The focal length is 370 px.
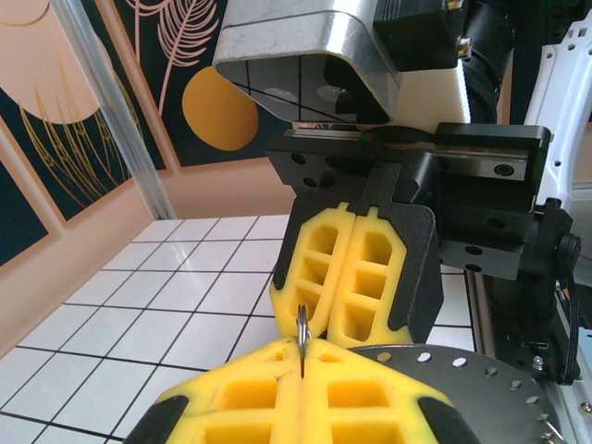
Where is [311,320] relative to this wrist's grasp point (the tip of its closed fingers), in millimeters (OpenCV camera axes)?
(4, -2, 30)

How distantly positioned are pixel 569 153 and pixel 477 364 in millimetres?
353

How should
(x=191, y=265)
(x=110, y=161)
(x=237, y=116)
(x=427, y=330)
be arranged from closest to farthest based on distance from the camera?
(x=427, y=330) < (x=191, y=265) < (x=237, y=116) < (x=110, y=161)

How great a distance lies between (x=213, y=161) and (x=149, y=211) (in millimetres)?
241

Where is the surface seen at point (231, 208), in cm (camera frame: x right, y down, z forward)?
(-15.4, -3.8, 90.2)

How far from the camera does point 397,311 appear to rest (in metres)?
0.11

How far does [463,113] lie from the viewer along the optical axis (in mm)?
123

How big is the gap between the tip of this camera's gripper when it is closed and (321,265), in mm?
41

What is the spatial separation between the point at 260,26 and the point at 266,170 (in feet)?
2.43

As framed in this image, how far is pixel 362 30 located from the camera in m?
0.08

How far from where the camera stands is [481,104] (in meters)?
0.16

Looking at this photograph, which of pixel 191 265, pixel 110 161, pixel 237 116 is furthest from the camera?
pixel 110 161

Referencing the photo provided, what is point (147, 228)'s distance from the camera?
2.927ft

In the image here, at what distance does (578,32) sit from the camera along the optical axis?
35.0cm

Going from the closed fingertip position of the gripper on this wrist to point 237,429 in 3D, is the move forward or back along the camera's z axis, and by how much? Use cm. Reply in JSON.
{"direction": "back", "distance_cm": 3.4}

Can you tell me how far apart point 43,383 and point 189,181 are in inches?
20.55

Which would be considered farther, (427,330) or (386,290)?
(427,330)

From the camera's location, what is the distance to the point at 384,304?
114 mm

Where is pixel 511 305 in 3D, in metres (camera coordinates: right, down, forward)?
(0.245, 0.092, 0.408)

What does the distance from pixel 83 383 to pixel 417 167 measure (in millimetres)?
556

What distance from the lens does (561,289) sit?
42.7cm

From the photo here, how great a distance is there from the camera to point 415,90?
0.12m

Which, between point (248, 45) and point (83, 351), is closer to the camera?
point (248, 45)

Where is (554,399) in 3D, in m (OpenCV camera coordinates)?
(0.248, 0.167, 0.346)

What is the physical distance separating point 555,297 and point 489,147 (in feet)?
1.36

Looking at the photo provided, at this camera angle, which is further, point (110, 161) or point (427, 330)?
point (110, 161)

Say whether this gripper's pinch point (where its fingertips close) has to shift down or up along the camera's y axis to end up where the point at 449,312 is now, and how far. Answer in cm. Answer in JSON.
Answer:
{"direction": "down", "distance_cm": 7.8}
